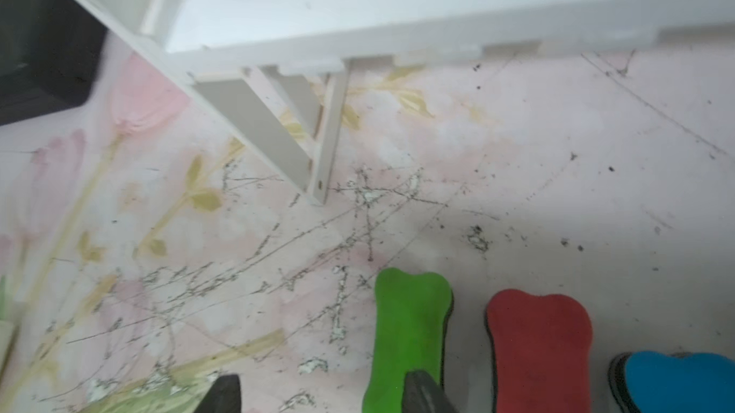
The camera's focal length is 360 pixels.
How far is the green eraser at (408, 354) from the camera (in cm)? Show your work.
True span ≈ 3.1 cm
Edges: (374, 351), (443, 358)
Span in the image = sqrt((443 - 374)^2 + (358 - 351)^2) = 69 px
Distance = focal length * true span / span in the image = 360 * 3.1 / 69 = 16.2 cm
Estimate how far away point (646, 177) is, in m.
0.173
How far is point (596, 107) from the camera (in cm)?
19.1
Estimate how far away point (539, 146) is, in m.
0.196
